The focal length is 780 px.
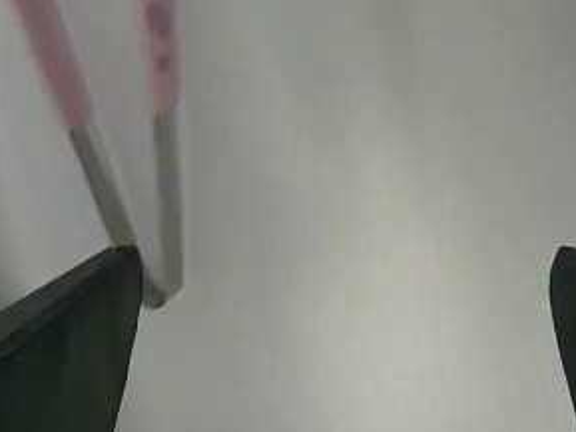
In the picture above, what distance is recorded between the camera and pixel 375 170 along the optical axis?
0.30 metres

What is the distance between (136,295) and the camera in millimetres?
158

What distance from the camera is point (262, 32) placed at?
0.30m

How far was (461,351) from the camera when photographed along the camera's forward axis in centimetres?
30.2

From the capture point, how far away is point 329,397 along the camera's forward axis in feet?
1.08

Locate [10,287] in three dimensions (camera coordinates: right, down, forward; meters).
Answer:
(-0.131, 0.034, 0.386)

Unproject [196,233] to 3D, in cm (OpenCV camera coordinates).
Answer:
(-3.8, 0.7, 33.7)

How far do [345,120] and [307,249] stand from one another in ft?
0.18

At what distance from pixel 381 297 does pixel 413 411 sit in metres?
0.05

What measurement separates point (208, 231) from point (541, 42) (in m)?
0.16

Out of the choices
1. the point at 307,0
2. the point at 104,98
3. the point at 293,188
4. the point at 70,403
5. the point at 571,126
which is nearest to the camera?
the point at 70,403

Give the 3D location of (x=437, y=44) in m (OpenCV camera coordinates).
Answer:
(0.054, -0.062, 0.275)

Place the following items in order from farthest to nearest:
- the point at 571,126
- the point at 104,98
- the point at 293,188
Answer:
the point at 104,98 > the point at 293,188 > the point at 571,126

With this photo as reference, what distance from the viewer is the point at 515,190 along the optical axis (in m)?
0.28

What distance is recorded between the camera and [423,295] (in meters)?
0.30

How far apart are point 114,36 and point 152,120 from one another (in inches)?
1.50

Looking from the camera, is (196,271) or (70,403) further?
(196,271)

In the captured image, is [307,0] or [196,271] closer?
[307,0]

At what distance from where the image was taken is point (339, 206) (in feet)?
1.01

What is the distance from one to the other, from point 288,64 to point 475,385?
144 millimetres

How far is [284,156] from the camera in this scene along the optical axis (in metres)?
0.31

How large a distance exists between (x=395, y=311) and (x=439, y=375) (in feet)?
0.10

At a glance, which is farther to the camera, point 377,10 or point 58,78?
point 58,78
